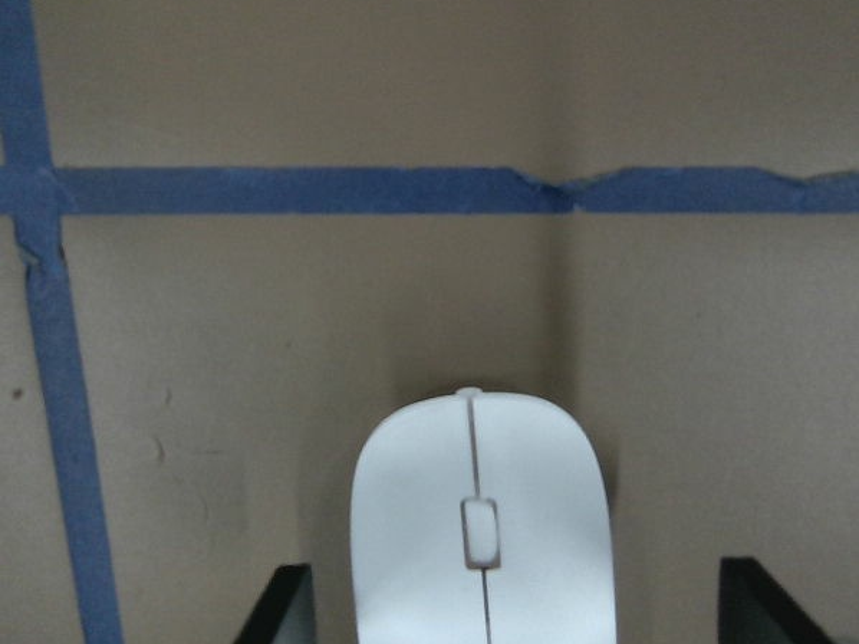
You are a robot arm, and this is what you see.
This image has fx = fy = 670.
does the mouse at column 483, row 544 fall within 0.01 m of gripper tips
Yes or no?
no
